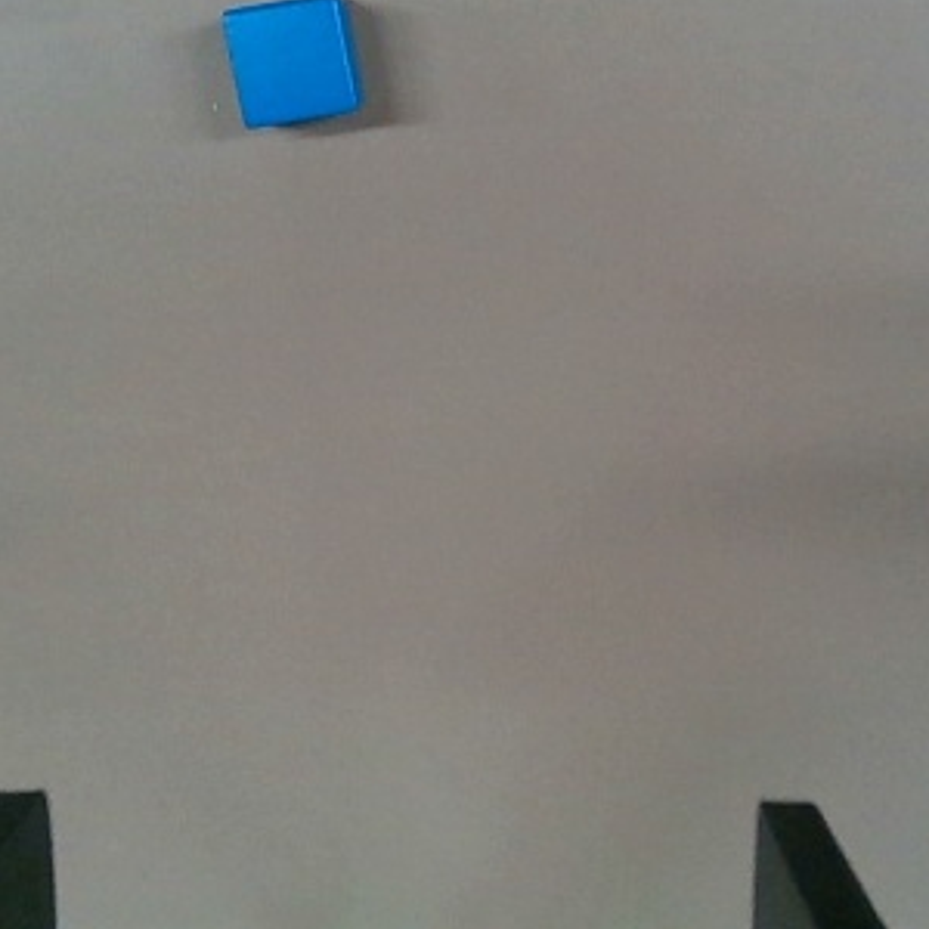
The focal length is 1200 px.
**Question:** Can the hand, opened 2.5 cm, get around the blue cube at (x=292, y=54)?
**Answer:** no

